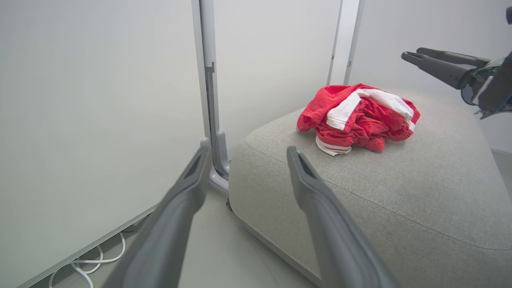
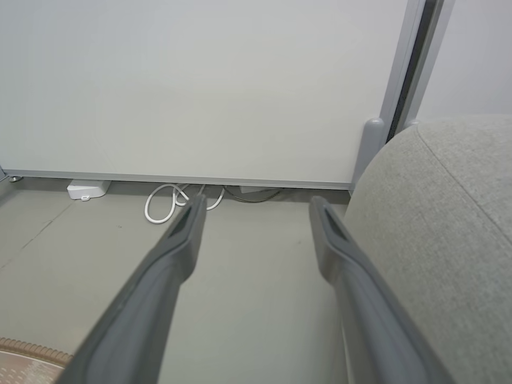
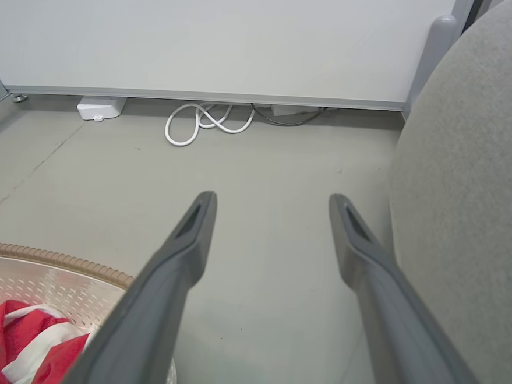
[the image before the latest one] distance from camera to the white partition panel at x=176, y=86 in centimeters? about 53.0 cm
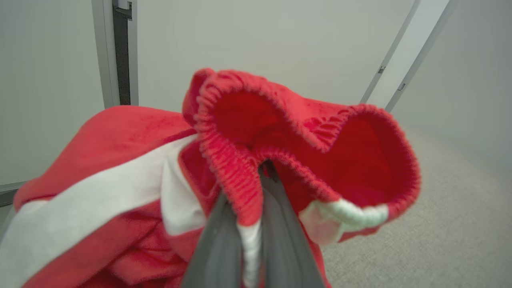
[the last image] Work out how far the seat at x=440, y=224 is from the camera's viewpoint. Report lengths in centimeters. about 24.3 cm
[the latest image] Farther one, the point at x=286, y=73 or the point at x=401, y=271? the point at x=286, y=73
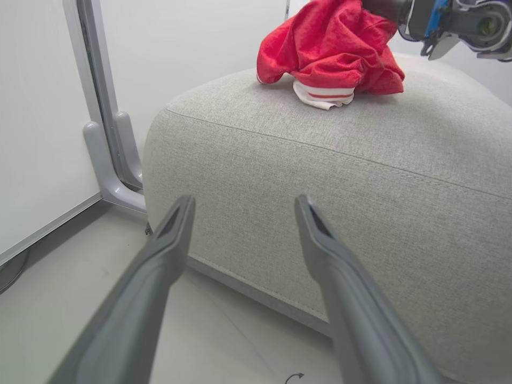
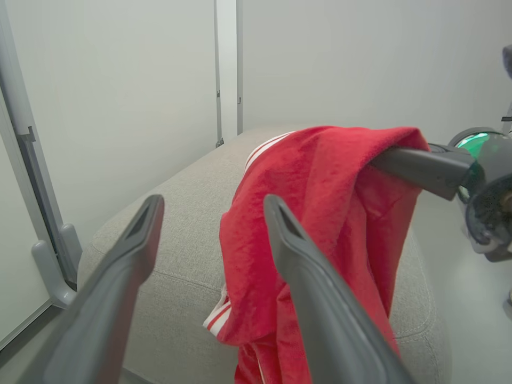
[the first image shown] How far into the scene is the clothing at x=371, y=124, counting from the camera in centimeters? about 38.2 cm
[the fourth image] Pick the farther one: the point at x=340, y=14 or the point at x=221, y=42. the point at x=340, y=14
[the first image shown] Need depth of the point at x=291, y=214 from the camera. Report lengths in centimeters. about 40.9 cm
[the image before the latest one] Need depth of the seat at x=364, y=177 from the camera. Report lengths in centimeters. about 25.4 cm
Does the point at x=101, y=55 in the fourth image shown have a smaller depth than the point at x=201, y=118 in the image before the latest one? no
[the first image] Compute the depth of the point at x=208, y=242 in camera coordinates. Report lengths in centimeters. about 61.8 cm
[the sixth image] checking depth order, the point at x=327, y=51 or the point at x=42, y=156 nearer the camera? the point at x=42, y=156
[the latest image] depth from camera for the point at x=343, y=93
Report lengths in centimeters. about 119.6 cm
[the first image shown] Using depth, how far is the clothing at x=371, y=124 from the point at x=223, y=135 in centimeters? about 55.9 cm
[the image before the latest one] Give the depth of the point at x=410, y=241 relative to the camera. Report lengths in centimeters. about 24.5 cm
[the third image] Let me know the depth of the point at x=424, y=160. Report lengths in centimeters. about 24.4 cm
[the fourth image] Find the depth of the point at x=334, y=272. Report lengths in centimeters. about 16.5 cm
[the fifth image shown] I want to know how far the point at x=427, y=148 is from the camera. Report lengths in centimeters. about 25.4 cm
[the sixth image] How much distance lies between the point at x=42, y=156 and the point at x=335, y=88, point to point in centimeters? about 113.5 cm
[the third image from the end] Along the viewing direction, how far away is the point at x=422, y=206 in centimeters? about 26.5 cm
